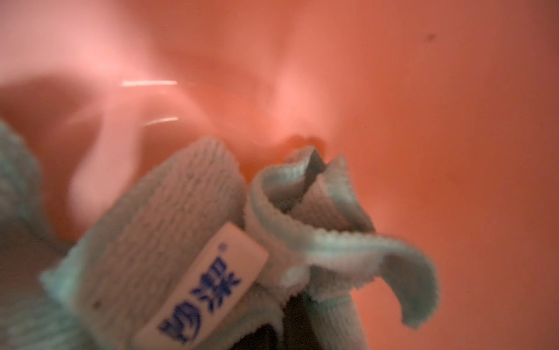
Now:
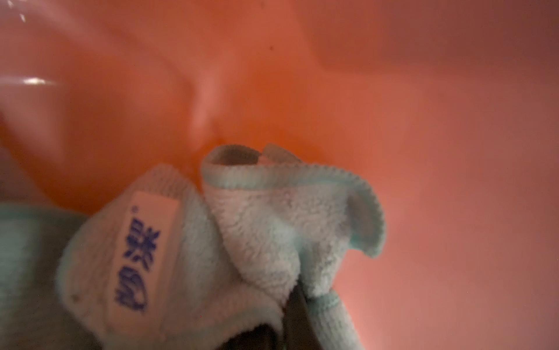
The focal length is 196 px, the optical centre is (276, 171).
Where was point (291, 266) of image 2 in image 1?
moved
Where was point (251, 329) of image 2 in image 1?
on the gripper
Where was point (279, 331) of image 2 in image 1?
on the gripper
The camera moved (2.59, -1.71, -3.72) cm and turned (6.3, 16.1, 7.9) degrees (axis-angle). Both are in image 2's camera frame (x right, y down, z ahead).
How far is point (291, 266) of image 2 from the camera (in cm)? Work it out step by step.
Match in image 1: it moved, so can't triangulate
Estimated depth ~ 7.2 cm
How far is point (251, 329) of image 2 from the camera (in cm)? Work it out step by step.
Match in image 1: it moves with the camera, so can't triangulate
Estimated depth ~ 5.9 cm
